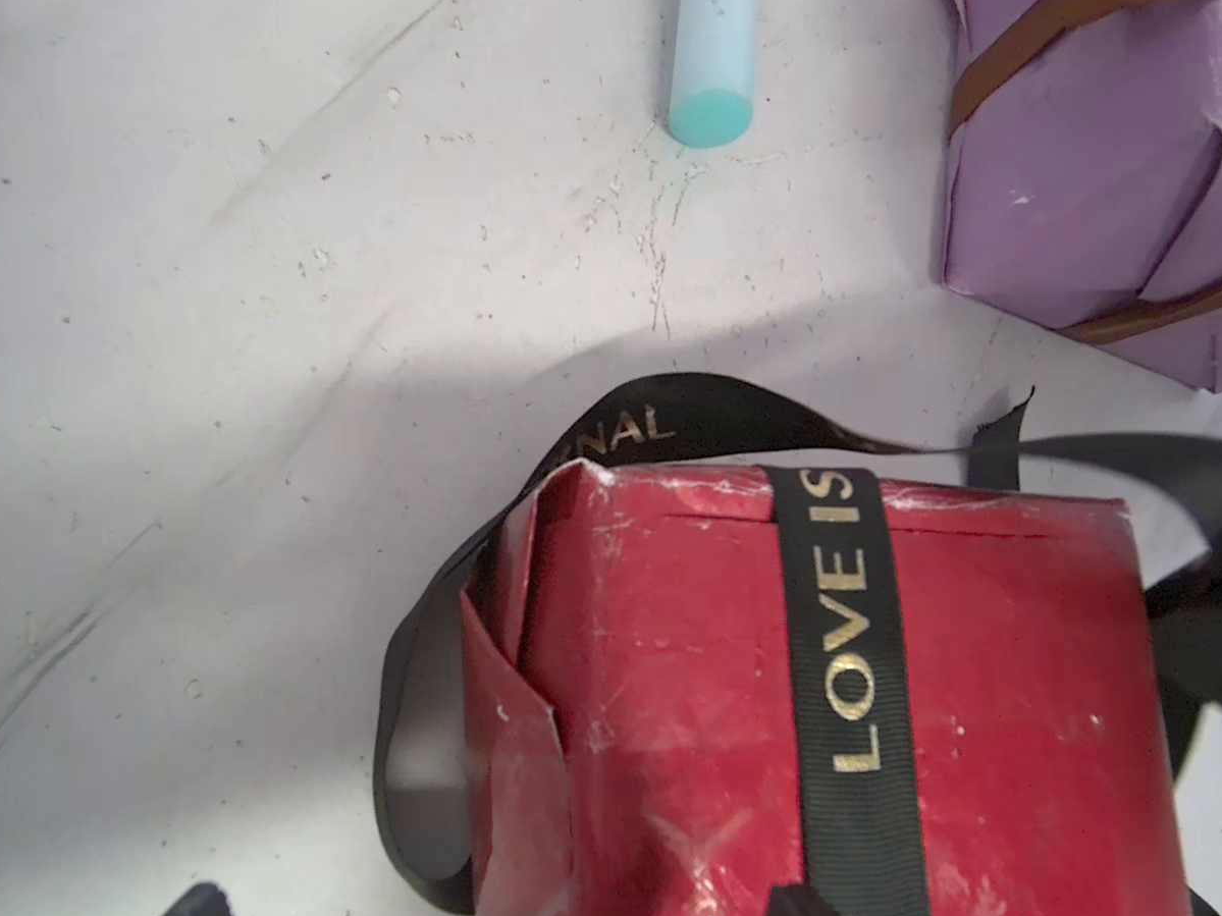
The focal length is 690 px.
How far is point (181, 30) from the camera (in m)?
0.189
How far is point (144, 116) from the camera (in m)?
0.182
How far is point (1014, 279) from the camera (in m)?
0.233
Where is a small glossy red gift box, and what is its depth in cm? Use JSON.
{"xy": [638, 830], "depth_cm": 11.1}
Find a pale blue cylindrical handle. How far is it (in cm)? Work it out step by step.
Position in the image: (712, 88)
Opposite edges: (677, 36), (755, 42)
Size in pixels = √((755 - 677)² + (42 - 36)²) = 78 px
Physical size ≈ 2.4 cm
Distance from the camera = focal length · physical size / size in pixels = 690 · 2.4 / 78 = 21.2 cm
